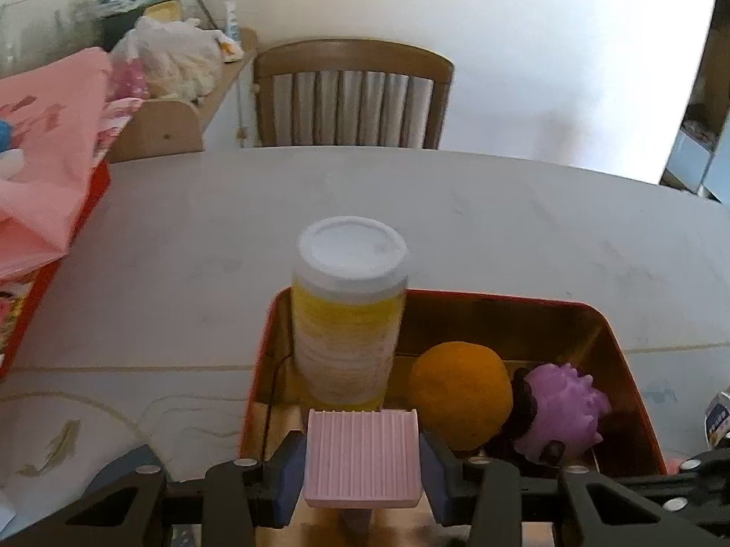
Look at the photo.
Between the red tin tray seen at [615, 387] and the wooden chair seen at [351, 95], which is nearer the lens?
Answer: The red tin tray.
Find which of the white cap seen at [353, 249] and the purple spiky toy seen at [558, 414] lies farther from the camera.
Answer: The purple spiky toy.
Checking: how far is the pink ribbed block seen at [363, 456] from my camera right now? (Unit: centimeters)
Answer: 15.5 cm.
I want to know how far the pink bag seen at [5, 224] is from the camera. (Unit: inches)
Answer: 5.9 in.
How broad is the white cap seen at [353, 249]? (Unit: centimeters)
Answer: 4.0 cm.
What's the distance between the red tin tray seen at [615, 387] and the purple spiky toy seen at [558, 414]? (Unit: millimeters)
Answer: 43 mm.
